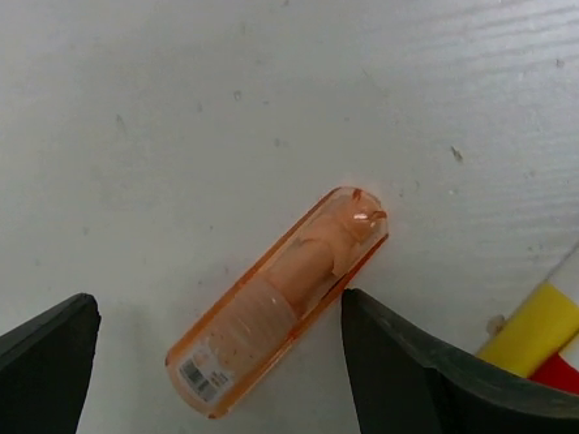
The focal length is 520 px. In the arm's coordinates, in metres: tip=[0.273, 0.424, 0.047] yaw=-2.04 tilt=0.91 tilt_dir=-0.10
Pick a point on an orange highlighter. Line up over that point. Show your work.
Orange highlighter: at (267, 309)
Where the gripper would land: (224, 300)
Offset right in the picture ≈ 0.014 m
Offset up in the picture ≈ -0.002 m
Picture right, in the arm's axes = (cos(yaw), sin(yaw)) = (cos(-2.04), sin(-2.04)) = (-0.452, -0.892)
Picture up, in the arm's axes = (-sin(yaw), cos(yaw)) = (0.892, -0.452)
Move = offset right * picture right + offset up * picture up = 0.014 * (-0.452, -0.892) + (-0.002) * (0.892, -0.452) = (-0.008, -0.012) m
Target = tip + move = (0.273, 0.424) + (-0.008, -0.012) = (0.265, 0.412) m
Length of the move = sqrt((-0.008)^2 + (-0.012)^2) = 0.014 m
Lined up to begin with (within 0.02 m)? 0.014 < 0.02, so yes
